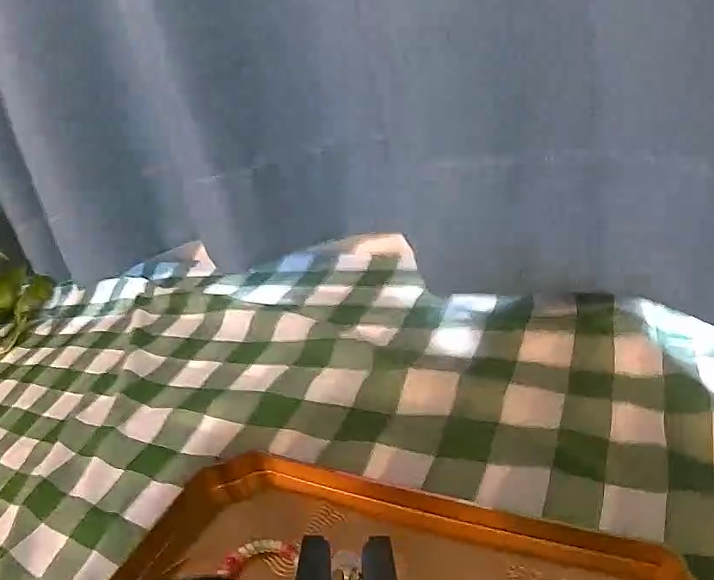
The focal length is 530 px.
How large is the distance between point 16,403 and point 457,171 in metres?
0.422

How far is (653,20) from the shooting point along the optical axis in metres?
0.207

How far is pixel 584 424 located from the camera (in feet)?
0.823

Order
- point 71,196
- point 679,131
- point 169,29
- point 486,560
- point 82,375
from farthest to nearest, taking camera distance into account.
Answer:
point 71,196
point 82,375
point 169,29
point 679,131
point 486,560

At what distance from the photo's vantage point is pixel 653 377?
0.268 meters

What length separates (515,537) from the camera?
0.646 ft

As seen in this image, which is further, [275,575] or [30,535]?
[30,535]

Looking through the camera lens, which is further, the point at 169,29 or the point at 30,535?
the point at 169,29

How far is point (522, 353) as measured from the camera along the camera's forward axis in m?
0.311

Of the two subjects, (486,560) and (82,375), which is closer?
(486,560)

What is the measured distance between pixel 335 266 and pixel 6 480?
330 millimetres

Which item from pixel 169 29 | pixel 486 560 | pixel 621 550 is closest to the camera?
pixel 621 550

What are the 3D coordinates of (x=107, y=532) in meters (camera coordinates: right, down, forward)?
(-0.141, 0.129, 0.248)

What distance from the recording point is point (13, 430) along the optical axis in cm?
37.3

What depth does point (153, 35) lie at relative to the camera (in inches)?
14.28

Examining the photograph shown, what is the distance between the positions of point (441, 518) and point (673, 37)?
0.852 ft

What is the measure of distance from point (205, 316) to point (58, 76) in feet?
0.968

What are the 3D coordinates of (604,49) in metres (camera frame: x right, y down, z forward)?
(0.123, -0.131, 0.232)

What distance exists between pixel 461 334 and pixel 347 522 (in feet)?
0.507

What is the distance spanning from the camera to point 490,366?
0.306m

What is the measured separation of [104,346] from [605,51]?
461 mm

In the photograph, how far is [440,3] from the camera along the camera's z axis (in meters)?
0.257

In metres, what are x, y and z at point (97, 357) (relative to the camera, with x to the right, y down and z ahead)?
(-0.238, 0.053, 0.444)
